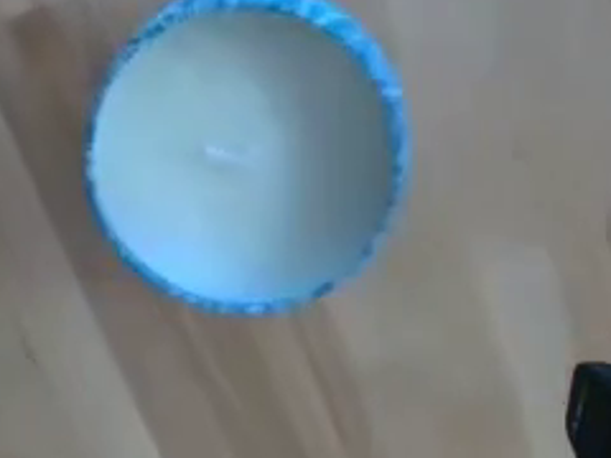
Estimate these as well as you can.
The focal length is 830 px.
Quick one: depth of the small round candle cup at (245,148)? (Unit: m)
Depth: 0.160 metres.
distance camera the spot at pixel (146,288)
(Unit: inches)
7.7 inches.
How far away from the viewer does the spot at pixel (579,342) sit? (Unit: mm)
The depth is 200 millimetres.
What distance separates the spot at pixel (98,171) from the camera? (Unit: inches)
The camera is 6.1 inches from the spot at pixel (98,171).
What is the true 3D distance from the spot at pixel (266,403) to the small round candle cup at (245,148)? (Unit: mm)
Close to 74 millimetres.
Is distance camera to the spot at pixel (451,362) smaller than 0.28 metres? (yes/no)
Yes.
